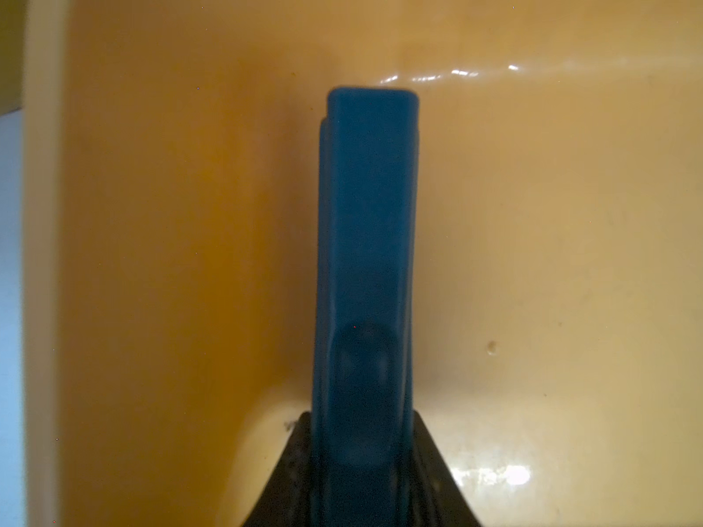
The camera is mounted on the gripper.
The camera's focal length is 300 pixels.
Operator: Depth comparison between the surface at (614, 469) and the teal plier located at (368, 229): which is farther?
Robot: The surface at (614, 469)
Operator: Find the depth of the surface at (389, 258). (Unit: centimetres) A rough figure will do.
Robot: Approximately 7 centimeters
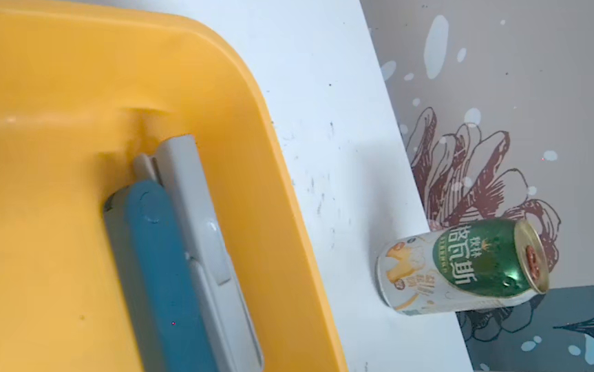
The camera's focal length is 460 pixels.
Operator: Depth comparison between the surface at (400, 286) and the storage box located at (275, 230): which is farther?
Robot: The surface at (400, 286)
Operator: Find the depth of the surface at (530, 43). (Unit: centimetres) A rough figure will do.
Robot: Approximately 56 centimeters
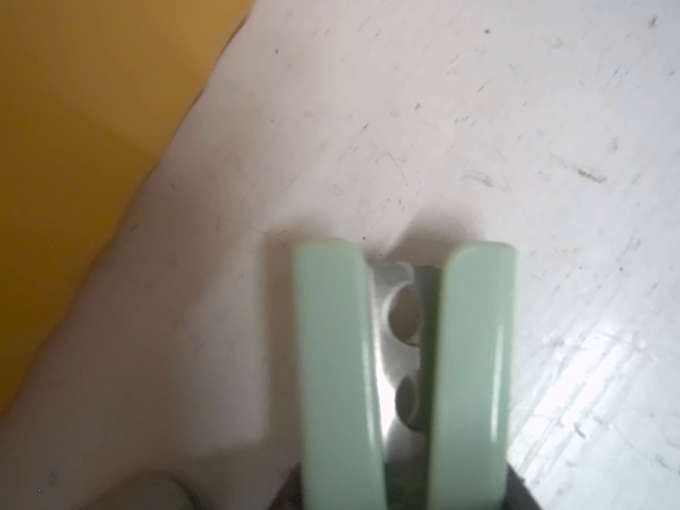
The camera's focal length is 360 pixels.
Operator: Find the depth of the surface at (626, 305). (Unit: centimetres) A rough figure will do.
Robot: Approximately 9 centimeters
